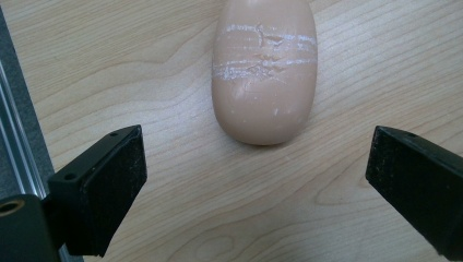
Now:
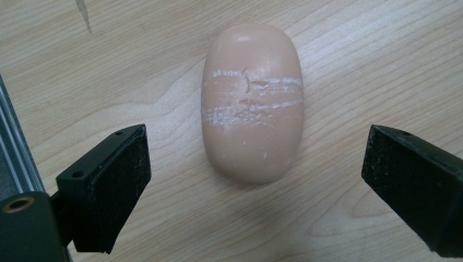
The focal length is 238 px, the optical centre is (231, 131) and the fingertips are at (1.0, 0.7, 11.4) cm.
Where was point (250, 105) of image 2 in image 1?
[263, 60]
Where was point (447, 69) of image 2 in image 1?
out of view
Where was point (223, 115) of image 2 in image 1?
[235, 69]
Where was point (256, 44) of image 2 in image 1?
[272, 1]
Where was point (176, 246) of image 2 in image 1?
[177, 208]
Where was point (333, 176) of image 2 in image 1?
[343, 144]
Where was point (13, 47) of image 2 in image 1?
[22, 0]
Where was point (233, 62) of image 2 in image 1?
[247, 17]
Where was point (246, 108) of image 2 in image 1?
[259, 63]
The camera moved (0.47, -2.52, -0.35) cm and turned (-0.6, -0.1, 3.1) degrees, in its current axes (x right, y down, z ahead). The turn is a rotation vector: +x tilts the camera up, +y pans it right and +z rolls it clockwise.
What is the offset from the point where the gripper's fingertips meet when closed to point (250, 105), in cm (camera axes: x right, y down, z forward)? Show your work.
Same point in image 1: (263, 60)
Lens distortion: small
Without the rotation = (263, 60) rotated by (0.6, 0.1, -3.1) degrees = (260, 56)
Disparity in y = 56 − 105 = -49 px
Pixels from centre = 56 − 131 = -75 px
Depth = (focal length × move down − pixels from centre × move ahead) ÷ disparity = (238 × (-2.52) − (-75) × (-0.35)) ÷ (-49) = (-599.76 − 26.25) ÷ (-49) = -626.01 ÷ (-49) = 12.8 cm
Right of the camera = (x − centre x) × depth ÷ focal length = (250 − 231) × 12.8 ÷ 238 = 1.0 cm
Down from the camera = (y − centre y) × depth ÷ focal length = (105 − 131) × 12.8 ÷ 238 = -1.4 cm
From the fingertips = (right, down, depth) − fingertips = (1.0, -1.4, 12.8) − (1.0, 0.7, 11.4) = (0.0, -2.1, 1.4) cm
Would the fingertips close on that exact spot? no
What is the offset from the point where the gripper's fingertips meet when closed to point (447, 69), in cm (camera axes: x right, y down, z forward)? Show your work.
Same point in image 1: out of view, so can't triangulate
Depth ≈ 14.6 cm
Right of the camera = (x − centre x) × depth ÷ focal length = (447 − 231) × 14.6 ÷ 238 = 13.3 cm
Down from the camera = (y − centre y) × depth ÷ focal length = (69 − 131) × 14.6 ÷ 238 = -3.8 cm
From the fingertips = (right, down, depth) − fingertips = (13.3, -3.8, 14.6) − (1.0, 0.7, 11.4) = (12.3, -4.5, 3.2) cm
Would the fingertips close on that exact spot? no
